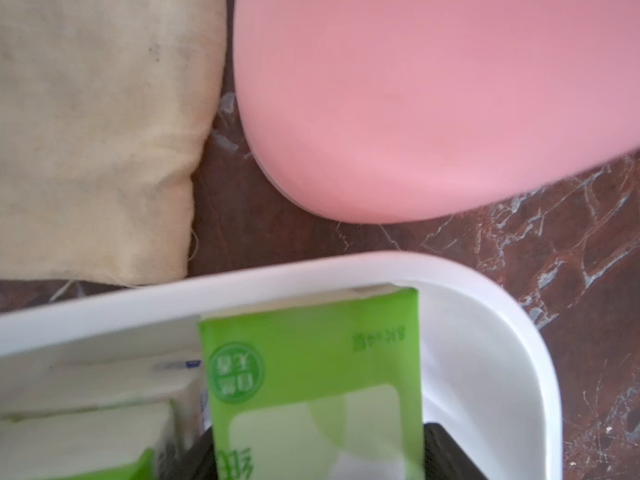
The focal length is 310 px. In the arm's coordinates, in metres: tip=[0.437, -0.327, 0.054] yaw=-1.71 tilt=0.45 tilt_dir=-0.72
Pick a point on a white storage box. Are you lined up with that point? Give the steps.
White storage box: at (487, 405)
Going straight down, the gripper lands at: (323, 440)
Gap right in the picture ≈ 0.048 m
Gap up in the picture ≈ 0.011 m
Picture right, in the arm's axes = (cos(yaw), sin(yaw)) = (cos(-1.71), sin(-1.71)) = (-0.139, -0.990)
Picture up, in the arm's axes = (-sin(yaw), cos(yaw)) = (0.990, -0.139)
Move = gap right × picture right + gap up × picture up = 0.048 × (-0.139, -0.990) + 0.011 × (0.990, -0.139) = (0.004, -0.049) m
Target = tip + move = (0.437, -0.327) + (0.004, -0.049) = (0.441, -0.376) m
Length of the move = √(0.004² + (-0.049)²) = 0.049 m
Lined up (within 0.02 m)? 0.049 ≥ 0.02, so no
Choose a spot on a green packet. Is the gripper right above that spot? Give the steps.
Green packet: at (311, 372)
Going straight down, the gripper lands at: (323, 440)
Gap right in the picture ≈ -0.009 m
Gap up in the picture ≈ 0.031 m
Picture right, in the arm's axes = (cos(yaw), sin(yaw)) = (cos(-1.71), sin(-1.71)) = (-0.139, -0.990)
Picture up, in the arm's axes = (-sin(yaw), cos(yaw)) = (0.990, -0.139)
Move = gap right × picture right + gap up × picture up = -0.009 × (-0.139, -0.990) + 0.031 × (0.990, -0.139) = (0.032, 0.005) m
Target = tip + move = (0.437, -0.327) + (0.032, 0.005) = (0.469, -0.322) m
Length of the move = √(0.032² + 0.005²) = 0.032 m
Lined up (within 0.02 m)? 0.032 ≥ 0.02, so no
